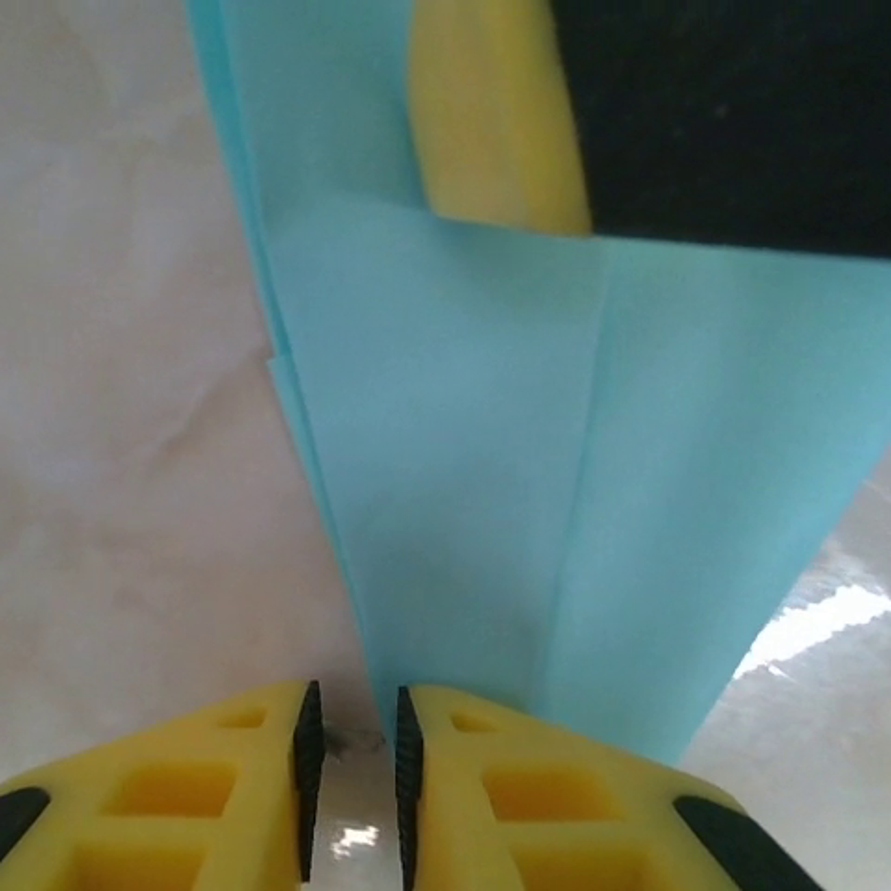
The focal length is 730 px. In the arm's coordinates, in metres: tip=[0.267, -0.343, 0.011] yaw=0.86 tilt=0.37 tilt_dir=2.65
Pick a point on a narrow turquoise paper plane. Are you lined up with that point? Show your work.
Narrow turquoise paper plane: at (513, 464)
Spot straight below the gripper: (358, 716)
Gap right in the image ~ 0.019 m
Gap up in the image ~ 0.033 m
Image right, in the arm's axes = (cos(yaw), sin(yaw)) = (cos(0.86), sin(0.86)) = (0.652, 0.758)
Image up, in the arm's axes = (-sin(yaw), cos(yaw)) = (-0.758, 0.652)
Move = gap right * image right + gap up * image up = 0.019 * (0.652, 0.758) + 0.033 * (-0.758, 0.652) = (-0.013, 0.036) m
Goal = tip + move = (0.267, -0.343) + (-0.013, 0.036) = (0.254, -0.307) m
Length of the move = sqrt((-0.013)**2 + 0.036**2) = 0.038 m
Lined up (within 0.02 m)? 0.038 >= 0.02, so no
